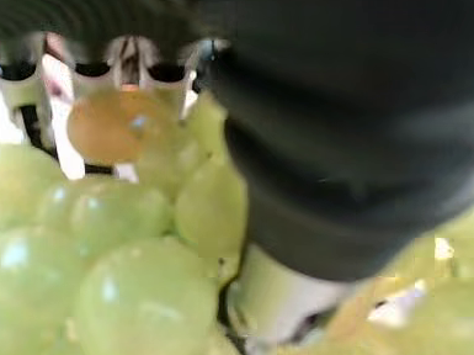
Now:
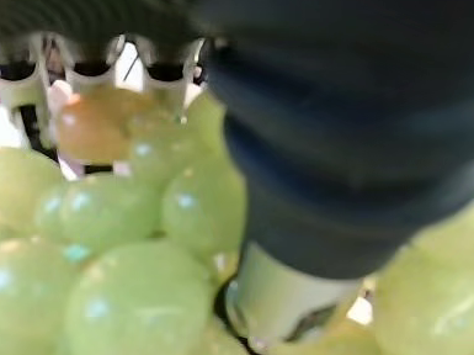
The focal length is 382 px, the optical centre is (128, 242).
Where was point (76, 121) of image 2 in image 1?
moved
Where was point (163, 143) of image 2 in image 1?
moved
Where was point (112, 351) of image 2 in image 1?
moved
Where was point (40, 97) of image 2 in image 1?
on the gripper
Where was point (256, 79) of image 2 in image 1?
on the gripper
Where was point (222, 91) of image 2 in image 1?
on the gripper
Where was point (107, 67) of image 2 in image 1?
on the gripper
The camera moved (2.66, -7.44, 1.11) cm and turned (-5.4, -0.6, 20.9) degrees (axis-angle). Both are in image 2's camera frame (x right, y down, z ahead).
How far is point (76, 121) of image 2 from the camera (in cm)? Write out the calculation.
In image 1: it moved, so can't triangulate
Estimated depth ~ 12.4 cm
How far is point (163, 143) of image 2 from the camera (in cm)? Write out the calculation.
In image 1: it moved, so can't triangulate
Estimated depth ~ 10.9 cm
